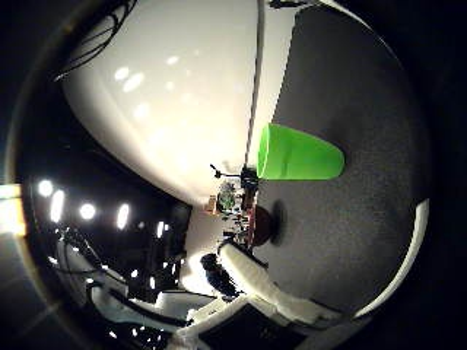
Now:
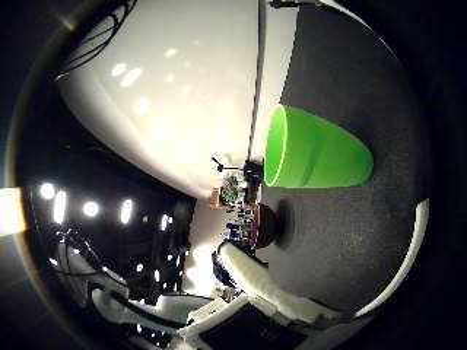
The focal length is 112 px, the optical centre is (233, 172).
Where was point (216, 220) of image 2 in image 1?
[213, 228]
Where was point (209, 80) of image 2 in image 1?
[210, 92]
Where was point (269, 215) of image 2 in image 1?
[263, 214]
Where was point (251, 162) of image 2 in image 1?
[248, 169]
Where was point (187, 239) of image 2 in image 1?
[183, 247]
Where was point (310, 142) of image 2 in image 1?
[284, 148]
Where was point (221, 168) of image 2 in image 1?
[218, 174]
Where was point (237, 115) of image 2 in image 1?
[235, 125]
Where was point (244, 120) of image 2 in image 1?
[241, 129]
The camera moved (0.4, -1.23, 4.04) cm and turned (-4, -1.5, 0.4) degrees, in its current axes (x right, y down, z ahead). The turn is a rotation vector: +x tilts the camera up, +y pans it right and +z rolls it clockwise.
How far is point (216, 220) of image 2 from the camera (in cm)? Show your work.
In image 1: (213, 228)
Lens distortion: small
With the camera's turn undone = (213, 228) rotated by (4, 1.5, -0.4) degrees = (217, 218)
Parallax in y = 218 - 220 = -2 px, too small to triangulate
Depth by eye ≈ 612.3 cm
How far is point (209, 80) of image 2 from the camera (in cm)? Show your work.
In image 1: (210, 92)
Lens distortion: too large to triangulate
Depth by eye ≈ 51.9 cm
